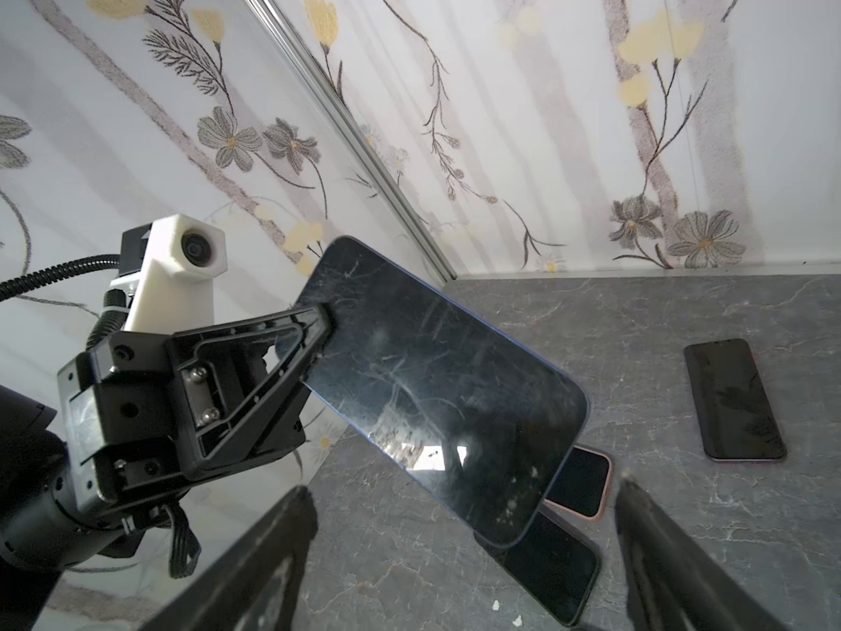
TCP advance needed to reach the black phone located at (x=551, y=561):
17 centimeters.
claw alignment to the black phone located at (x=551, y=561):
Right 10 centimeters, then down 33 centimeters.
